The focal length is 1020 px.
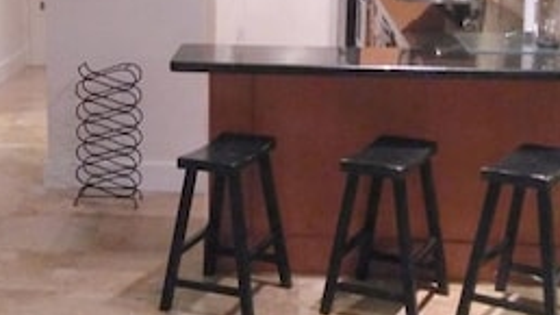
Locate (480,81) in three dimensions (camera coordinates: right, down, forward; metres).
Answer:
(0.74, -0.28, 3.85)

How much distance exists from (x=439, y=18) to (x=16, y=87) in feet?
11.5

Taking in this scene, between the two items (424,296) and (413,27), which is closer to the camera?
(424,296)

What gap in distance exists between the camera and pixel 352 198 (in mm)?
3626

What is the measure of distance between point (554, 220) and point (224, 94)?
4.35ft

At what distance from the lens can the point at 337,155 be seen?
401 centimetres

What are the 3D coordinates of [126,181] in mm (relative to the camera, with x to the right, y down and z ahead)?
(-767, 121, 5099)

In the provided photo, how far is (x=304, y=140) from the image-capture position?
3.99 metres

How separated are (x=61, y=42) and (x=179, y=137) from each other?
2.46ft

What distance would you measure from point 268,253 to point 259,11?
13.7 feet

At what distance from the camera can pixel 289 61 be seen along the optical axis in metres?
3.80

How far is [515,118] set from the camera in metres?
3.94

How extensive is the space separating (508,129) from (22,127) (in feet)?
11.3

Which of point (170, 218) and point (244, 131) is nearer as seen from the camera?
point (244, 131)

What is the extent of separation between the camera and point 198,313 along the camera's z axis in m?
3.70

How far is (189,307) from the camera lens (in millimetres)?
3756

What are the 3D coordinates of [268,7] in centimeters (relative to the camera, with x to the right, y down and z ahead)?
(-9, -117, 793)

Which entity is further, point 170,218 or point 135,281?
point 170,218

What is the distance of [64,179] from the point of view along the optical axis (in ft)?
16.8

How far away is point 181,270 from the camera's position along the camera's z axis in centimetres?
409

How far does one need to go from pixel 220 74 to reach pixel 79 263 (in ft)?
3.23
